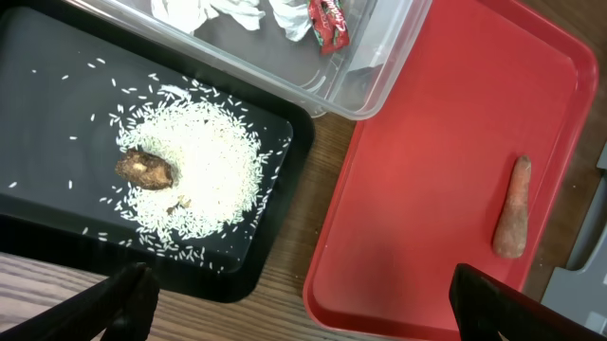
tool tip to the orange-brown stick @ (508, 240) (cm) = 37.3
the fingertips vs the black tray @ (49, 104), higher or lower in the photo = lower
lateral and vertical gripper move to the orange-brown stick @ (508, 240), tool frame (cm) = right: 24.8; down: 16.5
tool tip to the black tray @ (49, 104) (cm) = 27.1
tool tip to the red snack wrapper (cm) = 22.7
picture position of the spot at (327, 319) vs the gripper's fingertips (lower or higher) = lower
